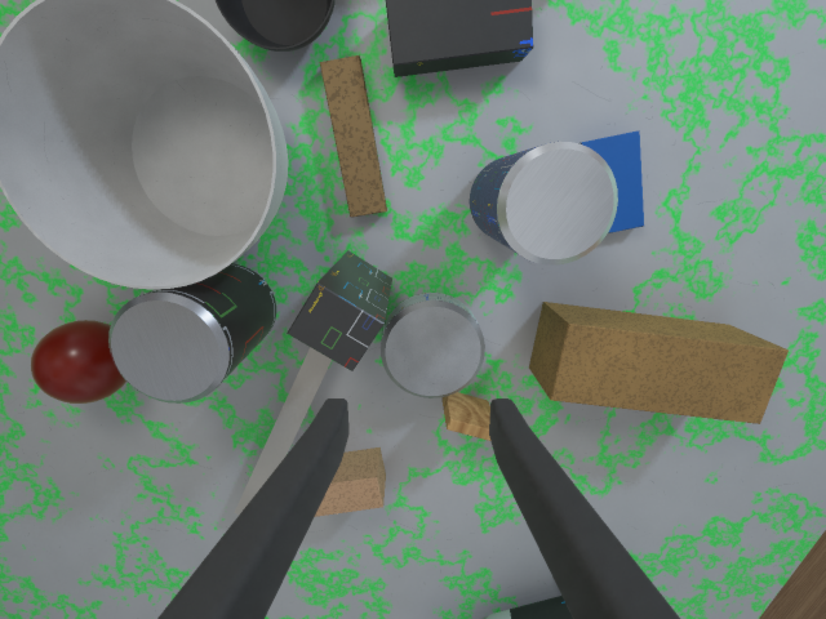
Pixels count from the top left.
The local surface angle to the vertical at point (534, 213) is 90 degrees.
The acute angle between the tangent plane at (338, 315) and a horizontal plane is 0 degrees.
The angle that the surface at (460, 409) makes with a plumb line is 0 degrees.
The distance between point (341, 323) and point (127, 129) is 240mm.
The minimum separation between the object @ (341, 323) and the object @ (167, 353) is 45mm.
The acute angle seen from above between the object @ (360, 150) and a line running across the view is 81 degrees.
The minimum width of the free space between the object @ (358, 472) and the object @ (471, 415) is 77mm.
